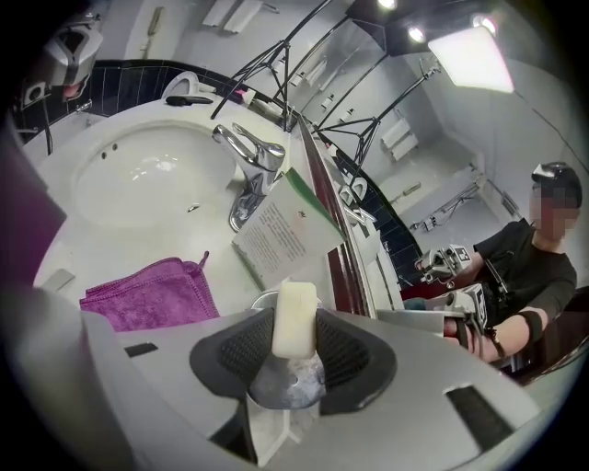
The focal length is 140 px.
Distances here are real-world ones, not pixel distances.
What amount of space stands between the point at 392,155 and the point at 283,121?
1381 millimetres

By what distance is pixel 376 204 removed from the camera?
1698mm

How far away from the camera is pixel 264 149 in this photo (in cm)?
21.9

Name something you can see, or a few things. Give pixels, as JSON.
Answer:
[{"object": "shiny metal soap dish", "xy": [286, 387]}]

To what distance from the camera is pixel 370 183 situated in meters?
1.679

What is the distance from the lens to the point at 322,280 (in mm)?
153

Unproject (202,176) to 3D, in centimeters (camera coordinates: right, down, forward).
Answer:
(-19.2, -12.9, 24.0)

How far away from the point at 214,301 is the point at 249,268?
0.218 feet

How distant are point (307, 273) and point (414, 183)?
6.278 ft

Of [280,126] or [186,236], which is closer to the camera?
[186,236]

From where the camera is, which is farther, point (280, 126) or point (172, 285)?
point (280, 126)

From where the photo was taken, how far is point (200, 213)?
19.9 cm

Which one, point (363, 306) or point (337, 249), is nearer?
point (363, 306)

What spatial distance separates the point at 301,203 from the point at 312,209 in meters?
0.013

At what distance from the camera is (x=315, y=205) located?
13.1 cm

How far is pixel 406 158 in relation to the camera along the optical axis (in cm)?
133.6

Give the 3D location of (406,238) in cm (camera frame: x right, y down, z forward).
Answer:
(169.1, 0.2, 180.1)

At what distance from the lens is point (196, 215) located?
7.64 inches
